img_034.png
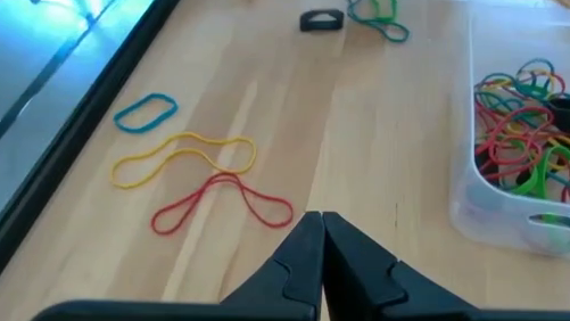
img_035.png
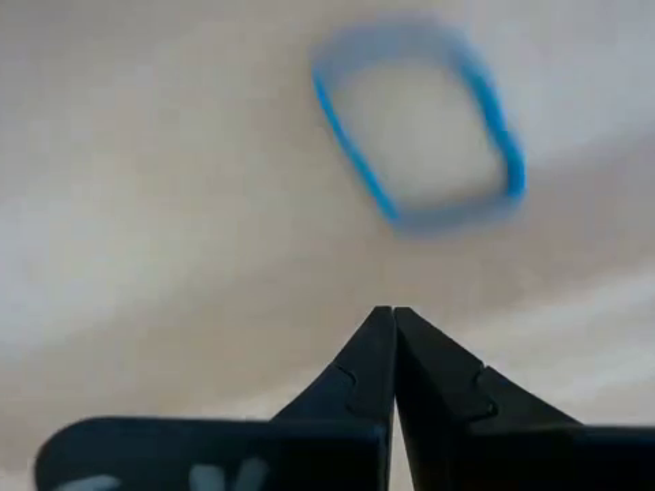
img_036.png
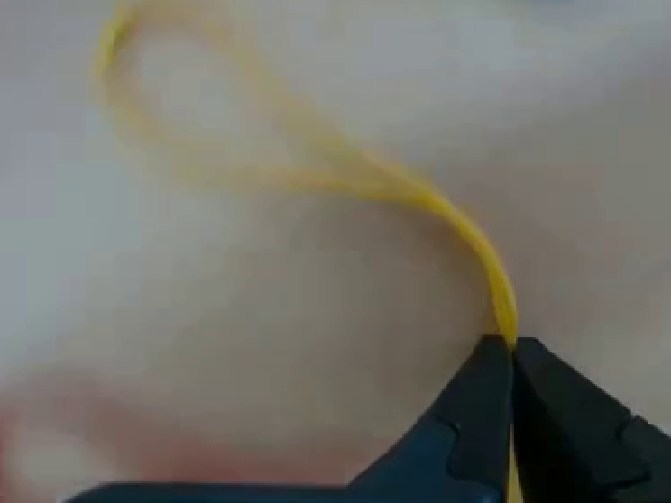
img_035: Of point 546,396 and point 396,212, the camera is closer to point 396,212.
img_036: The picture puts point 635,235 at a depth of 9.6cm.
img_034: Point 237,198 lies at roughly 32.5cm from the camera.
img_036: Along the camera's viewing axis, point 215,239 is 10.6cm out.
